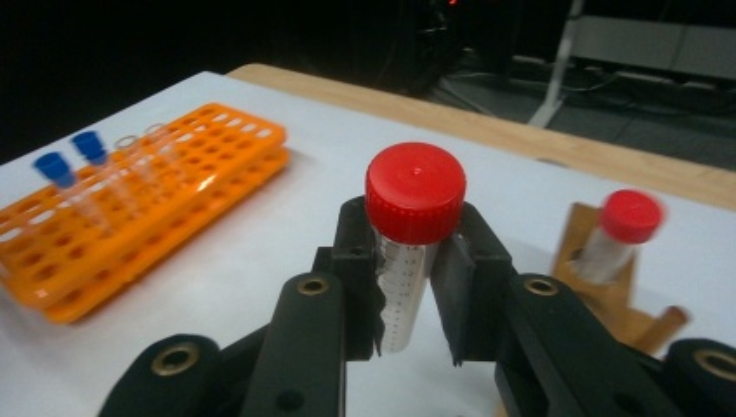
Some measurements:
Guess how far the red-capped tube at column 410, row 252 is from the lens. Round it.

8 centimetres

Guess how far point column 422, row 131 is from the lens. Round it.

44 centimetres

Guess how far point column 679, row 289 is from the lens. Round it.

26 centimetres

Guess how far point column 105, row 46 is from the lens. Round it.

96 centimetres

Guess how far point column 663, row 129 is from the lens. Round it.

149 centimetres

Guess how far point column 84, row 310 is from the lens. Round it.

27 centimetres

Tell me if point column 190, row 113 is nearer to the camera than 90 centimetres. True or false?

true

